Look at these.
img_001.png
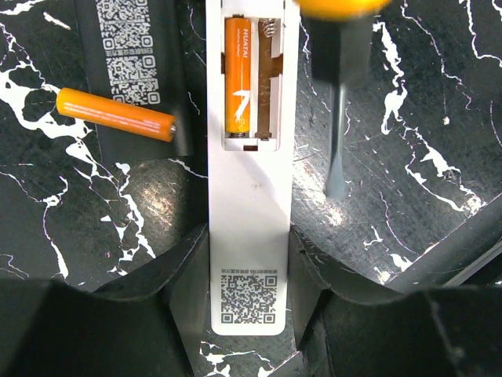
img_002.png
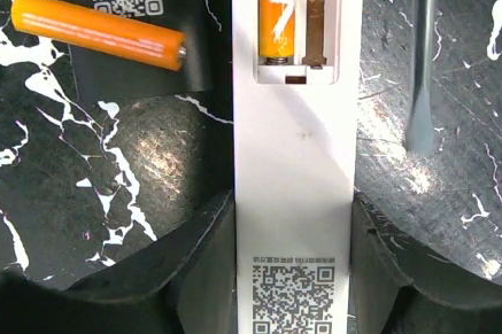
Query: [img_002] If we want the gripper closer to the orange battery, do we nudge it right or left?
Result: Left.
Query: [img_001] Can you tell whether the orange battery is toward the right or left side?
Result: Left.
